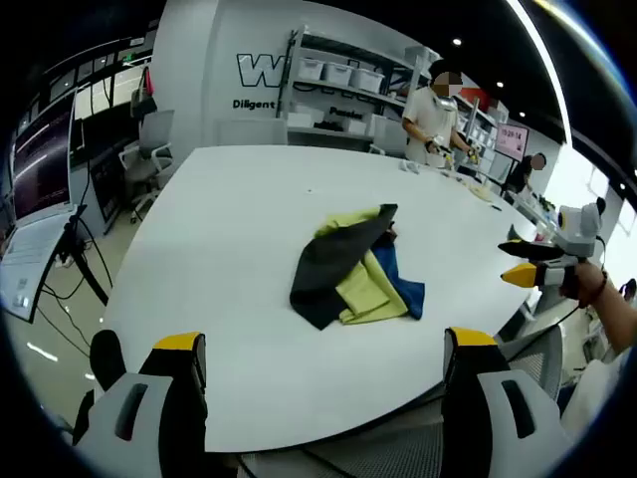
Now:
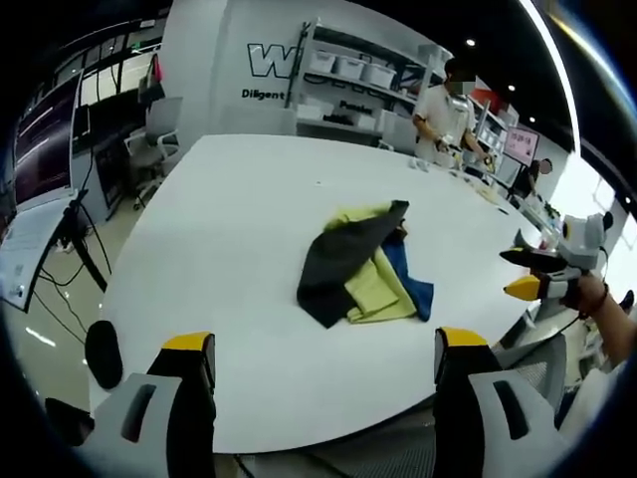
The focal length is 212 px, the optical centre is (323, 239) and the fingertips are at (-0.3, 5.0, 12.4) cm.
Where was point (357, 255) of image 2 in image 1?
[348, 259]
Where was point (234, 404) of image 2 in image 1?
[229, 406]
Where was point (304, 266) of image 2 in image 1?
[296, 272]
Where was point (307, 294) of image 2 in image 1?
[299, 298]
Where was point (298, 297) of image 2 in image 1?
[290, 301]
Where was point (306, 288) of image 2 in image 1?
[298, 293]
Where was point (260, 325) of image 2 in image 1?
[254, 329]
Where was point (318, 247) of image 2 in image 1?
[310, 253]
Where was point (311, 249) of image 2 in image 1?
[302, 255]
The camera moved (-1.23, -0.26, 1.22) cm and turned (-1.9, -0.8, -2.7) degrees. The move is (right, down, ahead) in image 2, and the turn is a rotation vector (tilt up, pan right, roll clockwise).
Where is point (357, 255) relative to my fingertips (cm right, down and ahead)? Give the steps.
Match in image 1: (348, 259)
Lens distortion: small
Corrected for the turn = (348, 259) rotated by (1.9, 0.8, 2.7) degrees = (350, 253)
Disparity in x = 350 − 357 = -7 px, too small to triangulate
Depth ≈ 36.0 cm
Right of the camera ≈ 5.9 cm
Down from the camera ≈ 2.8 cm
Offset = (right, down, depth) − fingertips = (5.9, 2.8, 36.0) − (-0.3, 5.0, 12.4) = (6.2, -2.2, 23.6) cm
Would the fingertips close on that exact spot? no
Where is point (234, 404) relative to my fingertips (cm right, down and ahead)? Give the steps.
Match in image 1: (229, 406)
Lens distortion: large, but it mostly cancels out here
Corrected for the turn = (229, 406) rotated by (1.9, 0.8, 2.7) degrees = (227, 390)
Disparity in y = 390 − 404 = -14 px
Pixels from centre = 390 − 239 = 151 px
Depth = (focal length × move down − pixels from centre × move ahead) / disparity = (212 × (-0.26) − 151 × 1.22) / (-14) = (-55.12 − 184.22) / (-14) = -239.34 / (-14) = 17.1 cm
Right of the camera ≈ -10.3 cm
Down from the camera ≈ 19.0 cm
Offset = (right, down, depth) − fingertips = (-10.3, 19.0, 17.1) − (-0.3, 5.0, 12.4) = (-10.0, 14.0, 4.7) cm
Would the fingertips close on that exact spot? no
